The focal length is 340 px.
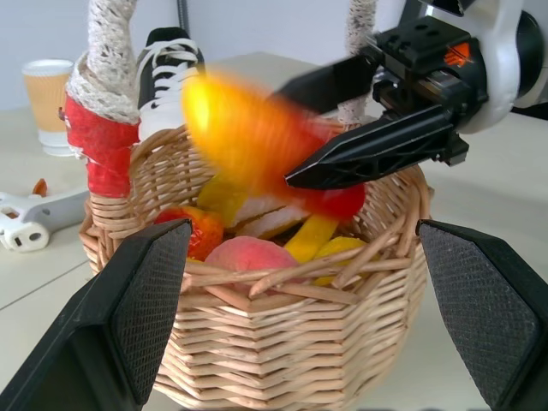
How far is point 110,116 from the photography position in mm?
114

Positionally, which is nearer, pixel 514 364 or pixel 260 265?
pixel 514 364

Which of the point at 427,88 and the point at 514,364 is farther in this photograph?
the point at 427,88

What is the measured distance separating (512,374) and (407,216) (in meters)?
0.093

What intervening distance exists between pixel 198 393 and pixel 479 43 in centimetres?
20.6

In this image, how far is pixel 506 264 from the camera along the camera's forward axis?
0.224 ft

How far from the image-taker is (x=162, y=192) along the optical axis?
0.855 ft

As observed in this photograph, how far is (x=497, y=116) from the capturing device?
0.161 meters

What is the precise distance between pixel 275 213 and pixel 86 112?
0.170 m

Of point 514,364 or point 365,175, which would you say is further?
point 365,175

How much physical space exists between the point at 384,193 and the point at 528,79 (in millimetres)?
101

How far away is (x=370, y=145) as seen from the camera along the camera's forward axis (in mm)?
139

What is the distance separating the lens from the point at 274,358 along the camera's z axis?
0.144 m

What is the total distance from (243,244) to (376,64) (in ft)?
0.400

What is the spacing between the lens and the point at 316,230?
244 millimetres

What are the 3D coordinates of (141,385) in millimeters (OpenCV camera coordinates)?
(-27, 36, 67)

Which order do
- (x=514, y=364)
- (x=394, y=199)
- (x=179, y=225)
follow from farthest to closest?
(x=394, y=199), (x=179, y=225), (x=514, y=364)

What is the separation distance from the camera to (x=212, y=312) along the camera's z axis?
133 mm

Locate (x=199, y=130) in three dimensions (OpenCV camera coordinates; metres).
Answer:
(-0.034, -0.035, 0.156)

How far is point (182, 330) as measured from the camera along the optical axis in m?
0.141

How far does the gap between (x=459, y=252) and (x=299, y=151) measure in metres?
0.091

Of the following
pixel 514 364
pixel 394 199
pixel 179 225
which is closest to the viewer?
pixel 514 364

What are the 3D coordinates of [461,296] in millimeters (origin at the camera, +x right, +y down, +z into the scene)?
(45, 21, 80)
